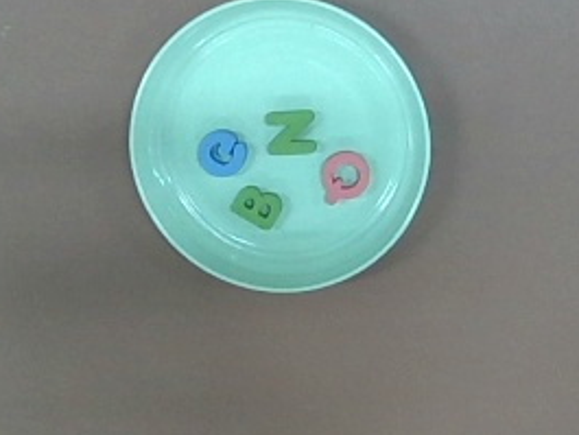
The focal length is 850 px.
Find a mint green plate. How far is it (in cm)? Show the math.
Pixel: (278, 119)
Opposite edges: (130, 144), (429, 144)
Span in pixels = 429 − 130 = 299 px
Physical span ≈ 19.8 cm
Distance = focal length × physical span ÷ span in pixels = 850 × 19.8 ÷ 299 = 56.3 cm
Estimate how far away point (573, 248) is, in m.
0.590
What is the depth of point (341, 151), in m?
0.576
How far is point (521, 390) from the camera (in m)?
0.612
